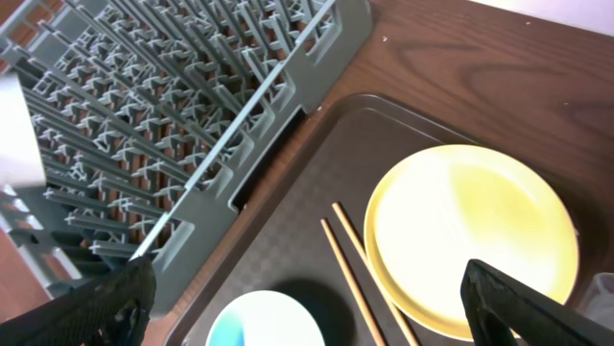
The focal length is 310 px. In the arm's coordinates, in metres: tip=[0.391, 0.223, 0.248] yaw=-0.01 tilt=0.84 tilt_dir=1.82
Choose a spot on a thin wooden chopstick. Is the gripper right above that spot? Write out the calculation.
Thin wooden chopstick: pixel (359, 298)
Going straight down, the gripper lands at: (369, 292)
Gap right in the image ~ -0.011 m
Gap up in the image ~ -0.006 m
Image right, in the arm's axes = (cos(yaw), sin(yaw)) = (cos(-0.01), sin(-0.01)) = (1.000, -0.010)
Image up, in the arm's axes = (-sin(yaw), cos(yaw)) = (0.010, 1.000)
Move = gap right * image right + gap up * image up = -0.011 * (1.000, -0.010) + (-0.006) * (0.010, 1.000) = (-0.011, -0.006) m
Target = tip + move = (0.391, 0.223) + (-0.011, -0.006) = (0.380, 0.217) m
Distance to move = sqrt((-0.011)**2 + (-0.006)**2) = 0.013 m
Lined up (within 0.02 m)? 0.013 < 0.02, so yes
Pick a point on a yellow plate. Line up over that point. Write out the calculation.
Yellow plate: pixel (463, 206)
Going straight down, the gripper lands at: (369, 292)
Gap right in the image ~ 0.102 m
Gap up in the image ~ 0.085 m
Image right, in the arm's axes = (cos(yaw), sin(yaw)) = (cos(-0.01), sin(-0.01)) = (1.000, -0.010)
Image up, in the arm's axes = (-sin(yaw), cos(yaw)) = (0.010, 1.000)
Move = gap right * image right + gap up * image up = 0.102 * (1.000, -0.010) + 0.085 * (0.010, 1.000) = (0.103, 0.084) m
Target = tip + move = (0.391, 0.223) + (0.103, 0.084) = (0.494, 0.307) m
Distance to move = sqrt(0.103**2 + 0.084**2) = 0.133 m
Lined up already (within 0.02 m)? 0.133 >= 0.02, so no
